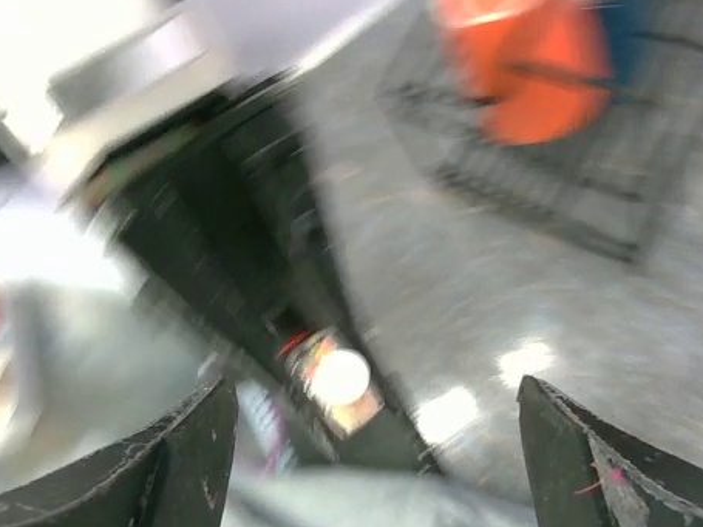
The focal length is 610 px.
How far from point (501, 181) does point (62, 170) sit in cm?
45.2

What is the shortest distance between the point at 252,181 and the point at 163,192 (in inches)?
1.26

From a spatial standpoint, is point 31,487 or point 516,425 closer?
point 31,487

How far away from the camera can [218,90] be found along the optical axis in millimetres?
187

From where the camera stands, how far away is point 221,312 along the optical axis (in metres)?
0.201

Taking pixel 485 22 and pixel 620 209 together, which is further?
pixel 620 209

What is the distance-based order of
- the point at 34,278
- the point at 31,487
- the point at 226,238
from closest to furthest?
the point at 31,487 → the point at 226,238 → the point at 34,278

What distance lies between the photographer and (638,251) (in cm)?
49.7

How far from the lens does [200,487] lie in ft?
0.380

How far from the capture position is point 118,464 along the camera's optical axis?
0.092 metres

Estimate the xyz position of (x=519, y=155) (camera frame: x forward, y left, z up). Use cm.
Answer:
(56.7, -15.9, 10.1)

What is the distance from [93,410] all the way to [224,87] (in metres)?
0.577

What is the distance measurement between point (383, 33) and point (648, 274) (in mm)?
391

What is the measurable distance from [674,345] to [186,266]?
0.417 m

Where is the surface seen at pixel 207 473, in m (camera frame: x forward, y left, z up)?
(0.122, 0.029, -0.043)

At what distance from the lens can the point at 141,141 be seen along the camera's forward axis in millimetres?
182

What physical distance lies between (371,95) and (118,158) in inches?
20.22

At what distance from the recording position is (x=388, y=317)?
0.568 m

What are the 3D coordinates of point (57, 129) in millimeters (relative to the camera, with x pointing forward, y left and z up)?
(158, 74, 34)

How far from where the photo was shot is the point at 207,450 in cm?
12.2

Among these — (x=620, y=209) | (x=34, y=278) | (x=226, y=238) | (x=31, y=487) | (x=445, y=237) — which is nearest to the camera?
(x=31, y=487)

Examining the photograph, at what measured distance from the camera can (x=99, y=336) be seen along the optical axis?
69.7 cm

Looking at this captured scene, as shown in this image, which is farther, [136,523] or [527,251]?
[527,251]
